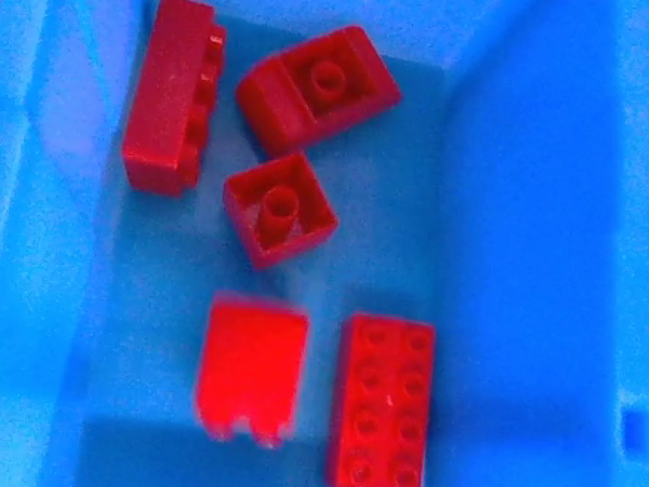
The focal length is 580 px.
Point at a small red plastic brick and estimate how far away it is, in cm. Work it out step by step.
Position in the image: (314, 91)
Endpoints: (248, 120), (381, 59)
Apparent size = sqrt((381 - 248)**2 + (120 - 59)**2) = 146 px
Actual size ~ 5.8 cm
Depth = focal length * actual size / apparent size = 580 * 5.8 / 146 = 23.0 cm
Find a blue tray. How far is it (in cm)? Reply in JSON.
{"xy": [526, 209], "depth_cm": 18.1}
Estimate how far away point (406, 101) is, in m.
0.252
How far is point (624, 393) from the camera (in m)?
0.130
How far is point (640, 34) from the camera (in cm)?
14.8
